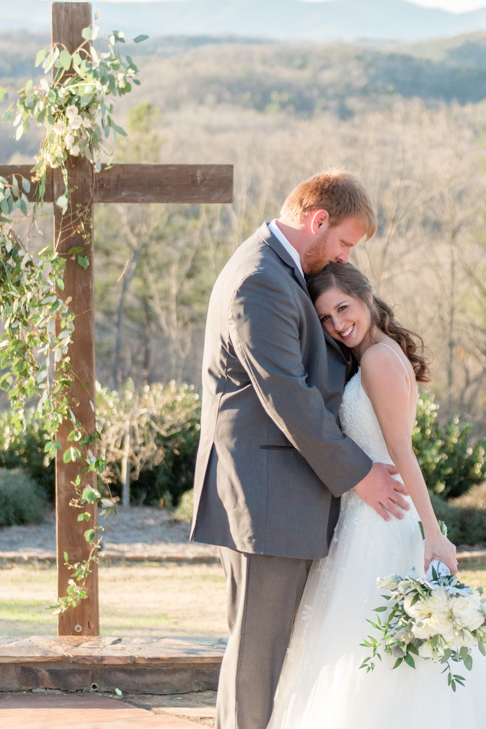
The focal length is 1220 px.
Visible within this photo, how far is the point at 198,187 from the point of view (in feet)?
15.5

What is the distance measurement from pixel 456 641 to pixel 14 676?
2.08 meters

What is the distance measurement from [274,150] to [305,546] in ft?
93.3

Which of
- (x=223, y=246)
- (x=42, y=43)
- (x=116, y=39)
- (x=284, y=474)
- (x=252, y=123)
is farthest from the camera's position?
(x=42, y=43)

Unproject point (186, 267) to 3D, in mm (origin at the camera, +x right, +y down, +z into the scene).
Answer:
(-1336, -2340, 29408)

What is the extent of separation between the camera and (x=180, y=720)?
433cm

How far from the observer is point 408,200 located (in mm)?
29010

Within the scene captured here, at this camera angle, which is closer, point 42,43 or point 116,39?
point 116,39

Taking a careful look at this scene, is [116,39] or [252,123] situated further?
[252,123]

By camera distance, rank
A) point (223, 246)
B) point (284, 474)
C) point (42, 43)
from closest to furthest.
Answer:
point (284, 474), point (223, 246), point (42, 43)

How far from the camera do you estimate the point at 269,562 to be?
135 inches

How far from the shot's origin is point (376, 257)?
2767 cm

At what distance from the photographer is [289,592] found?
3.46 m

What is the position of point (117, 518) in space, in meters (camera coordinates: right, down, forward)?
(-1.19, 1.46, 11.75)

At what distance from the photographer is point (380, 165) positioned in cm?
2978

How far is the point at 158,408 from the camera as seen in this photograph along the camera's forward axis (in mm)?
12254

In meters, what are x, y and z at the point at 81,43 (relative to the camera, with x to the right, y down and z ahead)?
(-0.62, -1.23, 4.71)

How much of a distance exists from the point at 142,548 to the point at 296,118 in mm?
27377

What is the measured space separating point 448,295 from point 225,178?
24.6 m

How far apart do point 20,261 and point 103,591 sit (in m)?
4.96

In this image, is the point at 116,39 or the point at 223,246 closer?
the point at 116,39

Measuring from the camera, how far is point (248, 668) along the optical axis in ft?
11.3

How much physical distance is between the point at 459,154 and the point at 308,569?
27.2 metres
